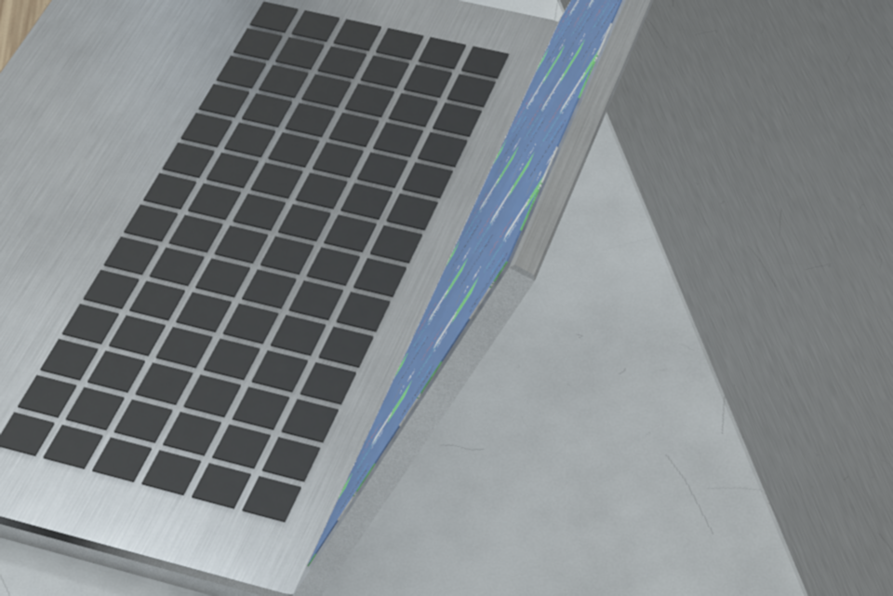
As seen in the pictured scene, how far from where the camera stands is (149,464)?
0.82 metres

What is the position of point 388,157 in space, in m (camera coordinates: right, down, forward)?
(-0.023, -0.056, 0.930)

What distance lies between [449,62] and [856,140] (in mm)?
1255

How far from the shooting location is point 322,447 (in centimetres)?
82.6

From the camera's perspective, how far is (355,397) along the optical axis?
0.84 m

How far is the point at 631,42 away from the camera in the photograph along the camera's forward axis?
70.0 centimetres

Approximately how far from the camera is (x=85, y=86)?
962 millimetres

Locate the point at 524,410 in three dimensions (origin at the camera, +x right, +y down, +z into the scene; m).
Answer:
(0.029, 0.042, 0.856)

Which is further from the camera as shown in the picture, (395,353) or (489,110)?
(489,110)

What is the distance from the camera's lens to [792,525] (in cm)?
184.8

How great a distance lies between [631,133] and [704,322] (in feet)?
0.81

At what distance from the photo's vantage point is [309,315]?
0.87 metres

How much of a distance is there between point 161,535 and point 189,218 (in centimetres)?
15.6

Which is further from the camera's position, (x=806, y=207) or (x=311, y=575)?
(x=806, y=207)

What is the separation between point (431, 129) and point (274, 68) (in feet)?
0.25

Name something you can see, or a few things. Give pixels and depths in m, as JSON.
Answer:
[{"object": "laptop", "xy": [267, 261], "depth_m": 0.889}]

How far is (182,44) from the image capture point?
3.216 ft

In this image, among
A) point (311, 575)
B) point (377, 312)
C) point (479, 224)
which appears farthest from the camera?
point (377, 312)
